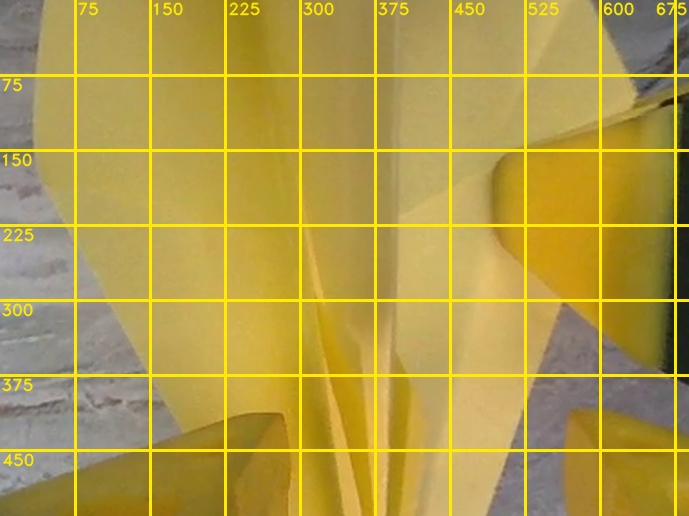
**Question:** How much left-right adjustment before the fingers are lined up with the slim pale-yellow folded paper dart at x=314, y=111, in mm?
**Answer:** left: 18 millimetres

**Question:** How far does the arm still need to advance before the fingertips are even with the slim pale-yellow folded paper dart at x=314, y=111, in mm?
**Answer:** 42 millimetres

